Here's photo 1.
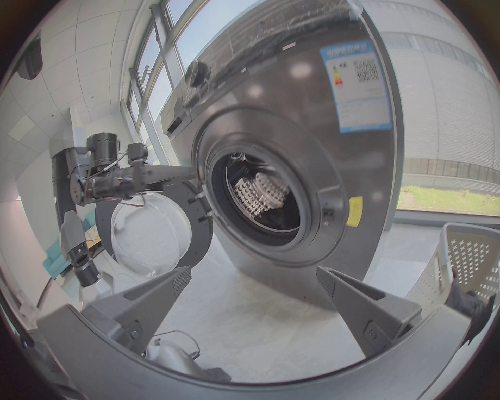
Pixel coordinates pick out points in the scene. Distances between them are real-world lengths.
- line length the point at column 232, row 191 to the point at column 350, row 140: 40.9 cm
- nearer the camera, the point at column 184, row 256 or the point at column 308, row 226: The point at column 308, row 226
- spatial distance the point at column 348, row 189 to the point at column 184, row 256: 53.7 cm
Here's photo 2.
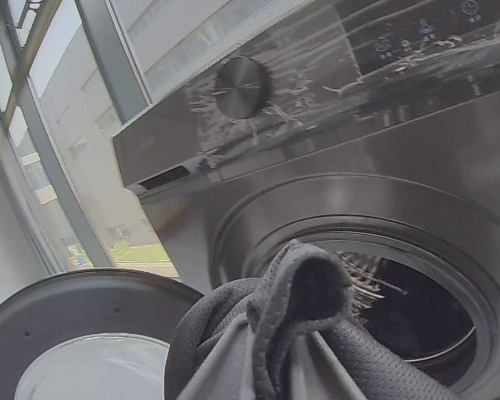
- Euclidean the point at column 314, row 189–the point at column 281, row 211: 5.3 cm
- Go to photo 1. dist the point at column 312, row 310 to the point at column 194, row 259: 51.4 cm
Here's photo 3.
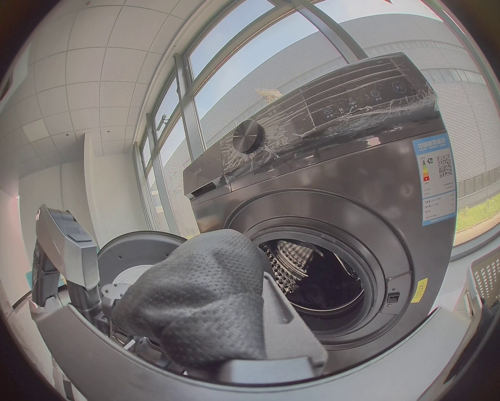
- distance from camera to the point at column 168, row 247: 29.0 cm
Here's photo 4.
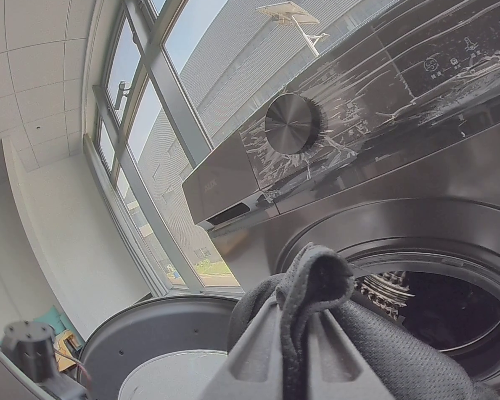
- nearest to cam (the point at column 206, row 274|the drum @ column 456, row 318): The drum @ column 456, row 318
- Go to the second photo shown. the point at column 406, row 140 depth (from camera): 21.2 cm
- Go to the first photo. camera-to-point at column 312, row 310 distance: 41.4 cm
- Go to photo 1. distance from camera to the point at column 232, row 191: 49.8 cm
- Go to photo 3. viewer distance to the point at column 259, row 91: 84.0 cm
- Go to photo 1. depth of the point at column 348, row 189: 17.3 cm
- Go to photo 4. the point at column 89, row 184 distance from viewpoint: 342.4 cm
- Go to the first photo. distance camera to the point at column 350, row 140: 14.0 cm
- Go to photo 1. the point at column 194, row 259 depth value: 49.3 cm
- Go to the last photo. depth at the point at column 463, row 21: 7.4 cm
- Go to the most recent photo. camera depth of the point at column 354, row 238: 22.2 cm
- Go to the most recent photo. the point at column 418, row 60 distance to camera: 10.8 cm
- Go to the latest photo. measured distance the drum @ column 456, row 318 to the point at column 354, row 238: 32.4 cm
